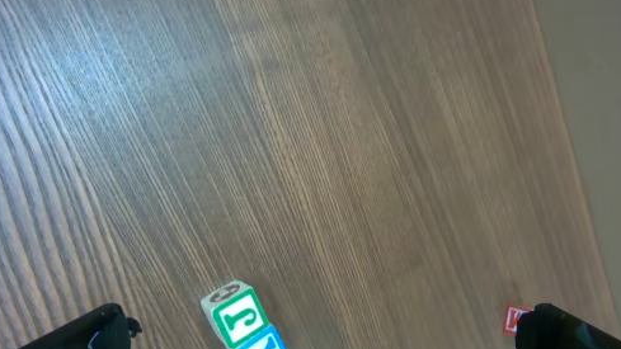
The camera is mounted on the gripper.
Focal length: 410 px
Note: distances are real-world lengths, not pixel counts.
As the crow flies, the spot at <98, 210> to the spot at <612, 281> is 58.9 cm.
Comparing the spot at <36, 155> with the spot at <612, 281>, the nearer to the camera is the spot at <36, 155>.
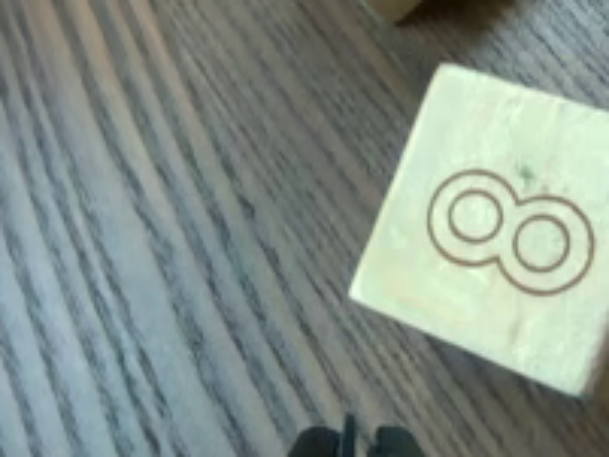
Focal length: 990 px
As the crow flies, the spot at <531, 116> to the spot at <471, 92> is 0.8 cm.
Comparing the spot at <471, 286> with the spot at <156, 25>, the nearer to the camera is the spot at <471, 286>.
